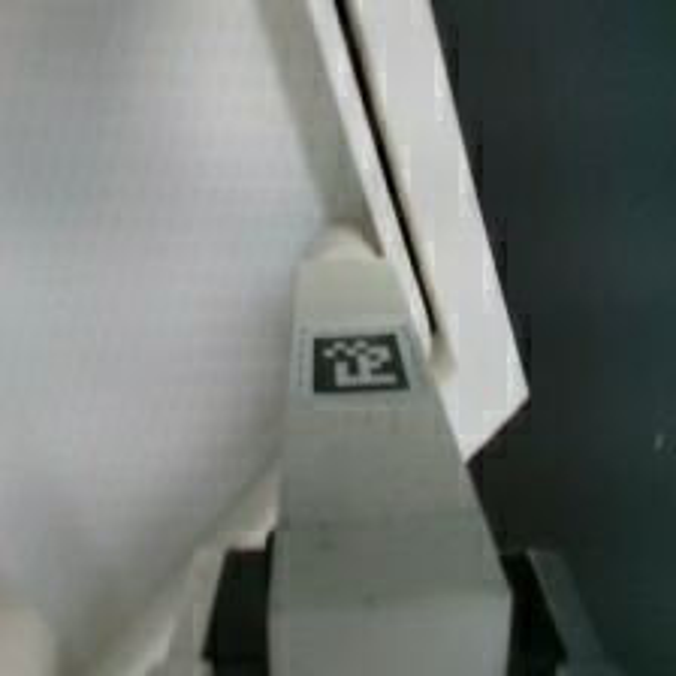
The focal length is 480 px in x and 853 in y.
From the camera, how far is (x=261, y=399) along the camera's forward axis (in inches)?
7.51

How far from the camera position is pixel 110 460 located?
19.2 cm

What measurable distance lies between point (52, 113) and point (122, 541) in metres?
0.097

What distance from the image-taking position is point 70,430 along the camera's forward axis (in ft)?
0.620

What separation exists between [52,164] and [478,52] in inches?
6.26

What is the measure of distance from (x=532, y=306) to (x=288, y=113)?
4.27 inches

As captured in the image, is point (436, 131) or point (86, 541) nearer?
point (436, 131)

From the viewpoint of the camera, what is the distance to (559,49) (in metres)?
0.183

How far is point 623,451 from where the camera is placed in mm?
210

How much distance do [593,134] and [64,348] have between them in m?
0.211

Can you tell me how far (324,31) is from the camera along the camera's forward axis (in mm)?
151

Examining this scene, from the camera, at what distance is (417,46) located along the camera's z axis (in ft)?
0.500

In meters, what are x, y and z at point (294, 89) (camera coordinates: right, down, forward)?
(-0.018, -0.051, 0.177)

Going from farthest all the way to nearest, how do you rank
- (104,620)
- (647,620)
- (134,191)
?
(647,620)
(104,620)
(134,191)

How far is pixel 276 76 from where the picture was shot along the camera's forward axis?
0.576 feet

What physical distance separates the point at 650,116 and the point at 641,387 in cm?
6.4

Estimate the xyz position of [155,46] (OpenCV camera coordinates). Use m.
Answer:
(-0.067, -0.058, 0.172)

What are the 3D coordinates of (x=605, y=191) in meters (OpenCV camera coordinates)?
(0.105, -0.032, 0.192)

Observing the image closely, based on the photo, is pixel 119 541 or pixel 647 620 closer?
pixel 119 541

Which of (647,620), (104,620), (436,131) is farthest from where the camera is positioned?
(647,620)

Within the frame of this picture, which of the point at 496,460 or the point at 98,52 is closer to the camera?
the point at 98,52

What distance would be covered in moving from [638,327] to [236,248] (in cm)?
16.7

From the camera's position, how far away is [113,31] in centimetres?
17.0
